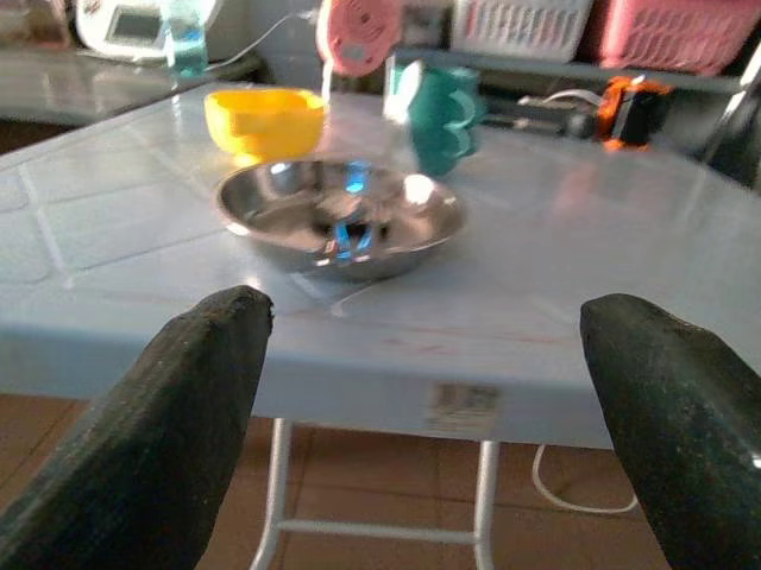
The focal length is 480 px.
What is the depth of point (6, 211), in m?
0.324
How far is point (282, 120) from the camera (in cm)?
39.9
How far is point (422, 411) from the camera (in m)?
0.229
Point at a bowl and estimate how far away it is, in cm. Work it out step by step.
Pixel: (265, 125)
Edge pixels: (208, 125), (322, 125)
Size in the image = 322 - 208 = 114 px
Physical size ≈ 9.8 cm
Distance = focal length * physical size / size in the image = 480 * 9.8 / 114 = 41.3 cm
